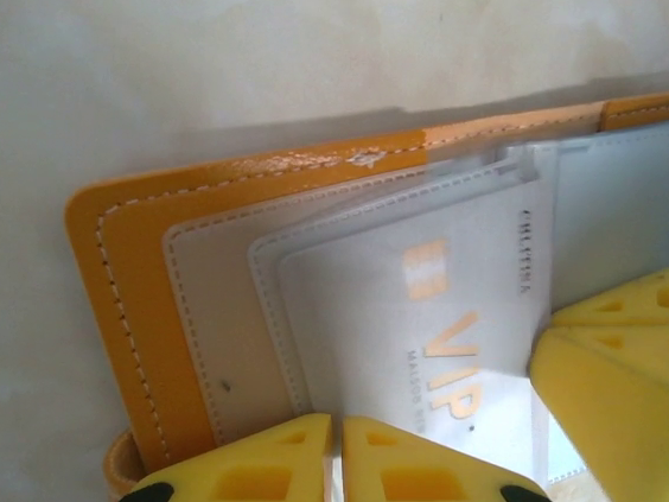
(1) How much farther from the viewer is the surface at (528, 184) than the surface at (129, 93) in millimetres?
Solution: Roughly 24 millimetres.
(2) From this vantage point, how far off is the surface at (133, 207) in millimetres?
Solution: 66 millimetres, roughly.
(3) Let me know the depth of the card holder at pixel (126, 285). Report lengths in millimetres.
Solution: That's 69 millimetres.
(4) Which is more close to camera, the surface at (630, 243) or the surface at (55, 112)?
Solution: The surface at (55, 112) is nearer.
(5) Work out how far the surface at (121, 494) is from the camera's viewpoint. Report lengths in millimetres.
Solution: It's roughly 71 millimetres from the lens.
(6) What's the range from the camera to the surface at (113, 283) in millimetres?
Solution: Close to 68 millimetres.
